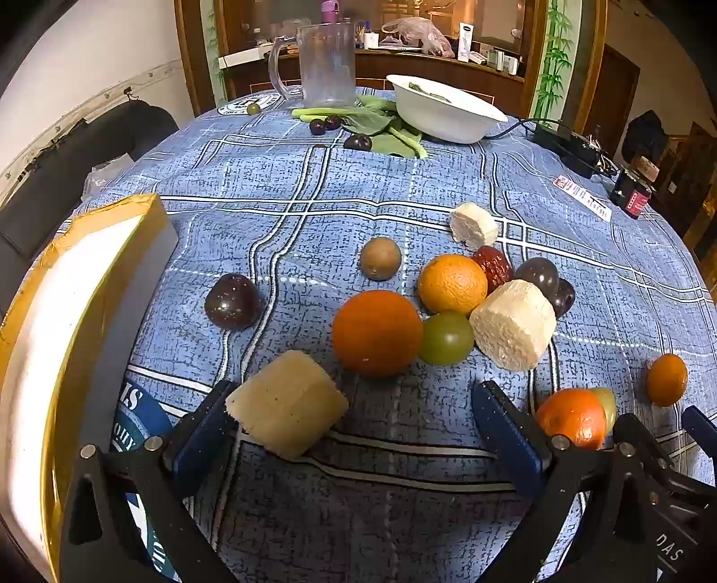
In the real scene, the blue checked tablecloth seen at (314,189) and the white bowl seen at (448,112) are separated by 0.161 m, point to point.
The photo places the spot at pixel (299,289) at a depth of 0.139 m.
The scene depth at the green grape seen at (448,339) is 0.108 m.
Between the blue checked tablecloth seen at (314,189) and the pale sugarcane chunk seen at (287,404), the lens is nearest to the pale sugarcane chunk.
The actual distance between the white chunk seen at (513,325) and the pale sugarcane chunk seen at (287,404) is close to 0.087 m.
